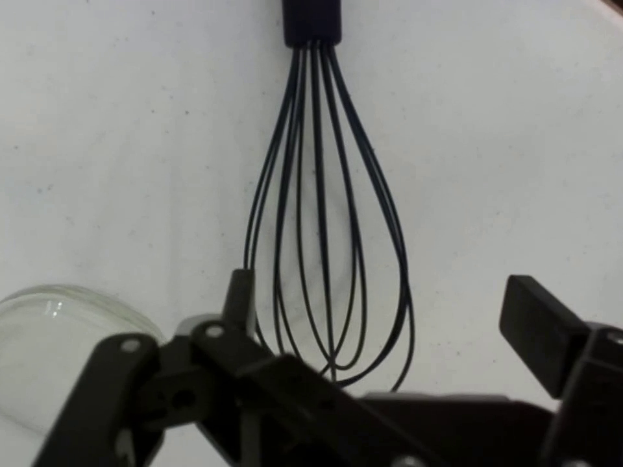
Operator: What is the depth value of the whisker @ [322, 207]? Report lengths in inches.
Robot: about 8.1 in
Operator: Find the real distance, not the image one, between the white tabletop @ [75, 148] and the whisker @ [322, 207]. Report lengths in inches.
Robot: about 4.0 in
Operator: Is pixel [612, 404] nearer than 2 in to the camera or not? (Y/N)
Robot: N
